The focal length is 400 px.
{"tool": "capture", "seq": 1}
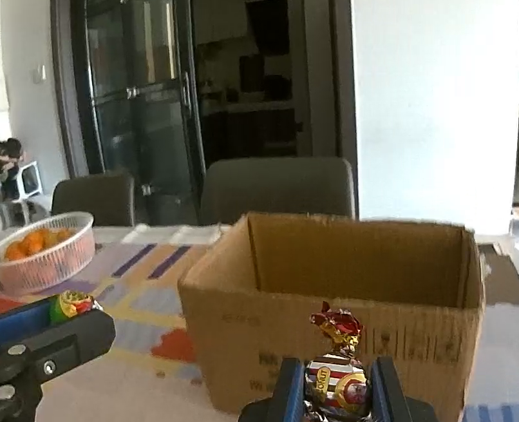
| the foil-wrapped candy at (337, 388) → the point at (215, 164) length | 89.5 cm. |
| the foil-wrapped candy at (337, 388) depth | 10.3 cm. |
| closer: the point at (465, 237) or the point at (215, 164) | The point at (465, 237). |
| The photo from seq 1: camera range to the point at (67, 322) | 13.1 cm. |
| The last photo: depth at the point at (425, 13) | 116.8 cm. |
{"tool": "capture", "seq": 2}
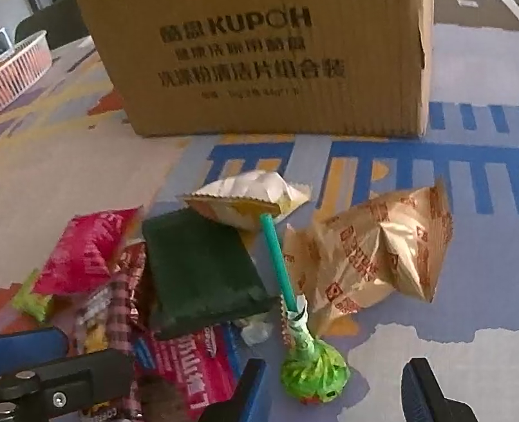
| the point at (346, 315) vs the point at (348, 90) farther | The point at (348, 90). |
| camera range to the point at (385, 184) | 21.8 cm. |
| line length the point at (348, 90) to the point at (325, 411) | 17.8 cm. |
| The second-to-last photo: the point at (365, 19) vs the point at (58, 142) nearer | The point at (365, 19). |
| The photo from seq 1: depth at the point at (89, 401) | 38.8 cm. |
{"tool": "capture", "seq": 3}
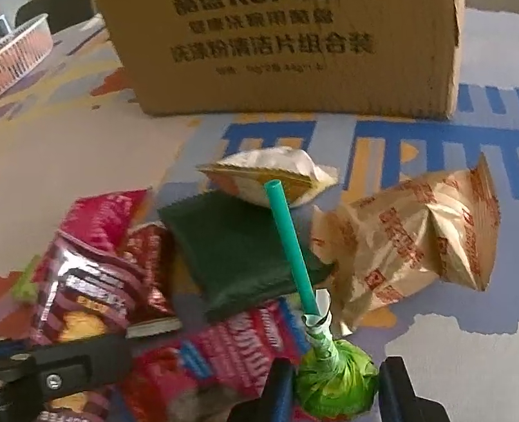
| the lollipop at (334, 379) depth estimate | 10.1 cm. |
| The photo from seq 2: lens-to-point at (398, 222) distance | 14.5 cm. |
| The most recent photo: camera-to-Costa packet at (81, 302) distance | 14.4 cm. |
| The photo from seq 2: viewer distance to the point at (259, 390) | 9.9 cm. |
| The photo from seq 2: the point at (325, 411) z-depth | 14.0 cm. |
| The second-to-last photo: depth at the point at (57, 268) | 20.9 cm. |
